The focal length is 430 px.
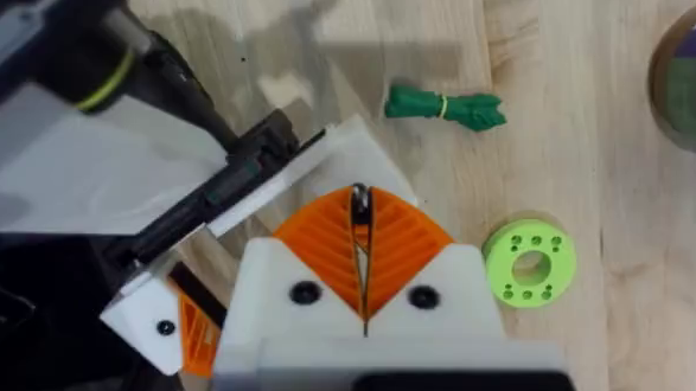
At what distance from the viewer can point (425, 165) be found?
0.398m

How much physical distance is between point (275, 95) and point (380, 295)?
0.270 metres

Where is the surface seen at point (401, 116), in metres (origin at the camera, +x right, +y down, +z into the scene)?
(0.046, -0.068, 0.370)

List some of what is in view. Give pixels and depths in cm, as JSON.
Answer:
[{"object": "empty holder", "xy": [349, 149], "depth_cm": 20.4}]

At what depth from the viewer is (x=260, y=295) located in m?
0.139

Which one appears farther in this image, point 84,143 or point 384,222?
point 384,222

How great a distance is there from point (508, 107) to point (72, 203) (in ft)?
1.135

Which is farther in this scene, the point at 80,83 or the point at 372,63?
the point at 372,63

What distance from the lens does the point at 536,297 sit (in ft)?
1.382

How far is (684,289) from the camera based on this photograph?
0.449m

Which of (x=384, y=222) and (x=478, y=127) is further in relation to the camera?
(x=478, y=127)

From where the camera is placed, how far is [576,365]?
18.62 inches

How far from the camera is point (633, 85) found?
15.16 inches

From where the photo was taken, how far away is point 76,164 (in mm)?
134

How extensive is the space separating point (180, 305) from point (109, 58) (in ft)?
0.563

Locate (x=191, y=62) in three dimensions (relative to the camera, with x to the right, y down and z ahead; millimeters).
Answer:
(-132, -113, 364)

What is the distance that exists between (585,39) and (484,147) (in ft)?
0.412

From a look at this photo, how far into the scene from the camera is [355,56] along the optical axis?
368 millimetres
